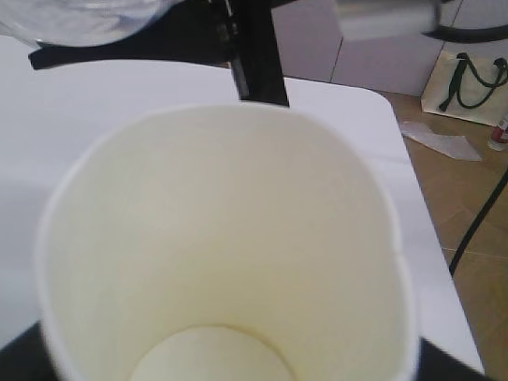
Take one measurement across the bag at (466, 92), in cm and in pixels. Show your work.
True size: about 25.8 cm
Opposite edges: (461, 118), (474, 57)
Size in pixels = sqrt((474 - 461)^2 + (118 - 57)^2) = 62 px
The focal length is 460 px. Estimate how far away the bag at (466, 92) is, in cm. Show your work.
Distance from the camera = focal length * true size / size in pixels = 460 * 25.8 / 62 = 191.4 cm
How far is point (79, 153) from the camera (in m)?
0.360
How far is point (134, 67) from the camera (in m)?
0.483
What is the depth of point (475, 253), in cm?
136.1
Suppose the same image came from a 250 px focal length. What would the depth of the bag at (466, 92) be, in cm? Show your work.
Distance from the camera = focal length * true size / size in pixels = 250 * 25.8 / 62 = 104.0 cm
